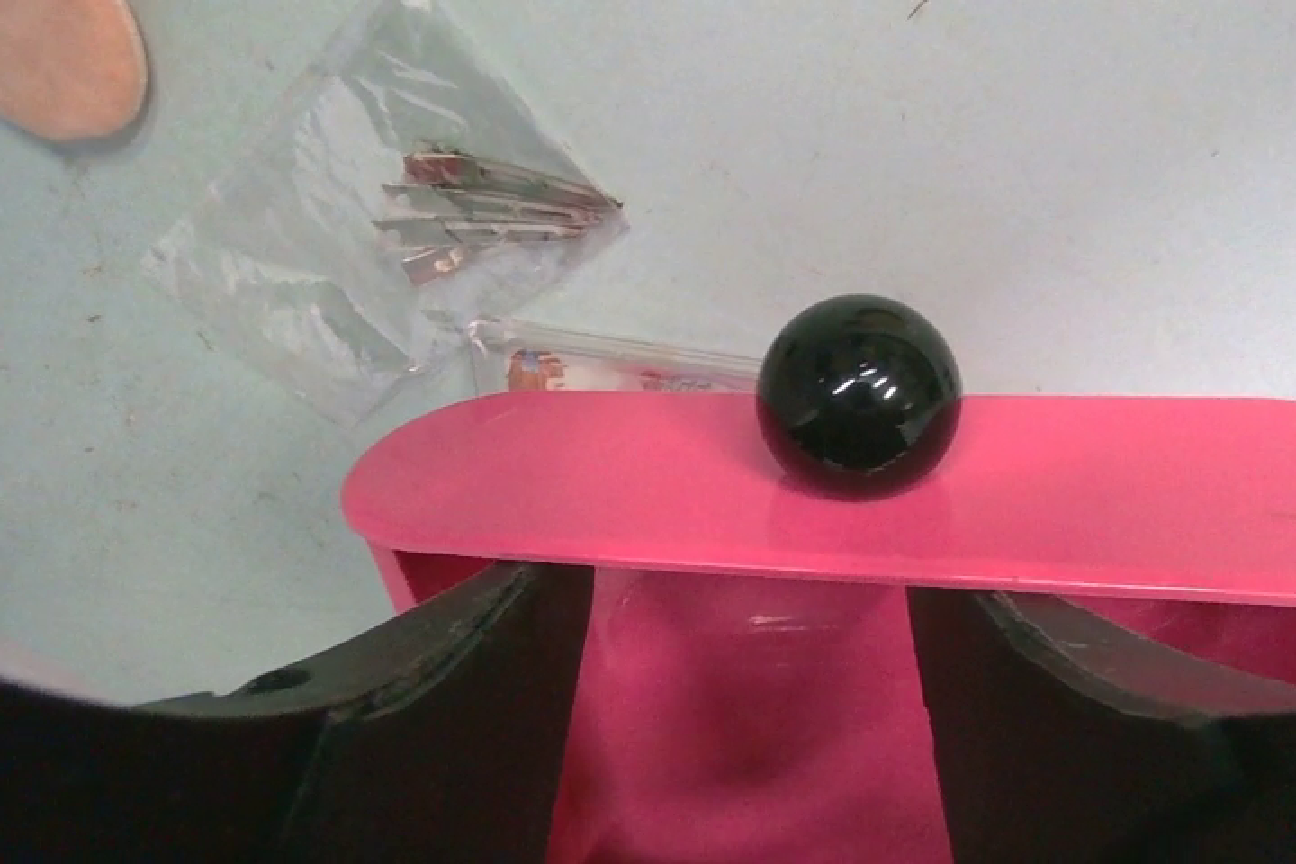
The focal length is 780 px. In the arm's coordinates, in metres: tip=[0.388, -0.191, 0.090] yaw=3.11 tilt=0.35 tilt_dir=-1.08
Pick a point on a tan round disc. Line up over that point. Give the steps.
Tan round disc: pixel (65, 44)
Spot straight below the gripper: (799, 348)
Gap right in the image ≈ -0.178 m
Gap up in the image ≈ 0.073 m
Image right, in the arm's axes = (cos(yaw), sin(yaw)) = (cos(3.11), sin(3.11)) = (-1.000, 0.032)
Image up, in the arm's axes = (-sin(yaw), cos(yaw)) = (-0.032, -1.000)
Move = gap right * image right + gap up * image up = -0.178 * (-1.000, 0.032) + 0.073 * (-0.032, -1.000) = (0.176, -0.079) m
Goal = tip + move = (0.388, -0.191) + (0.176, -0.079) = (0.564, -0.270) m
Length of the move = sqrt(0.176^2 + (-0.079)^2) = 0.193 m
Lined up already (within 0.02 m)? 0.193 >= 0.02, so no
